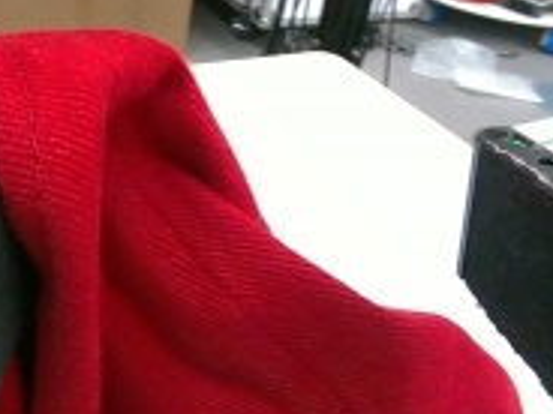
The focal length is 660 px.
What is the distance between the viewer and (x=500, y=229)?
10.0 cm

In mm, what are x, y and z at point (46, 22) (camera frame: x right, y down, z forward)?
(-681, -548, 1833)

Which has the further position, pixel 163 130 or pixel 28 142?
pixel 163 130

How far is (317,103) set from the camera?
60.5 centimetres

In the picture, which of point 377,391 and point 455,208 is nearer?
point 377,391

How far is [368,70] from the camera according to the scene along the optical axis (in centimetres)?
239.6

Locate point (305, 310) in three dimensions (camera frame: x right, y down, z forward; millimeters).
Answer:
(4, 16, 106)

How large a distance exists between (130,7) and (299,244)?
1.718m

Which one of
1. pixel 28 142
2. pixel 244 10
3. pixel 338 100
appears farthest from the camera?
pixel 244 10

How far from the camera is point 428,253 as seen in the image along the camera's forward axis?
1.493 ft

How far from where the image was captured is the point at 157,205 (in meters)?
0.106

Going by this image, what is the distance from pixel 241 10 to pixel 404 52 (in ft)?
2.252

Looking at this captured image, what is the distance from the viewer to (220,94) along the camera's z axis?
1.929 ft

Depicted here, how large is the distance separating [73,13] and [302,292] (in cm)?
195.2

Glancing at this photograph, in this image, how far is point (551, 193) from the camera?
8.9cm

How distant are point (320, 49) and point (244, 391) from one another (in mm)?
1515

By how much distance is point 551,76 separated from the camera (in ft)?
8.615

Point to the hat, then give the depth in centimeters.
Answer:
(193,295), 10.4 centimeters
